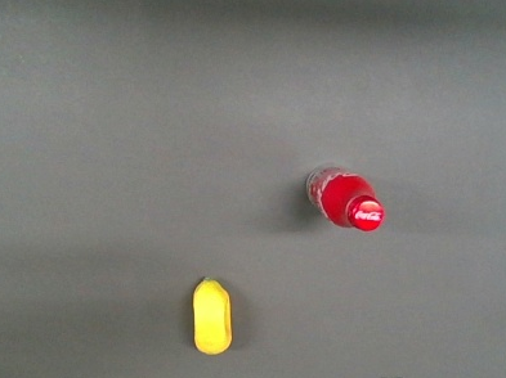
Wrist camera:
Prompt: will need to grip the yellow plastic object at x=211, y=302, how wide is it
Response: ~40 mm

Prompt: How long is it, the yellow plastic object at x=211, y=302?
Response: ~84 mm

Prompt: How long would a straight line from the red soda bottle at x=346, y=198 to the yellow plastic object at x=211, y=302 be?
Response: ~204 mm

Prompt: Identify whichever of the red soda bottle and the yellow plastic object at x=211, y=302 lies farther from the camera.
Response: the yellow plastic object

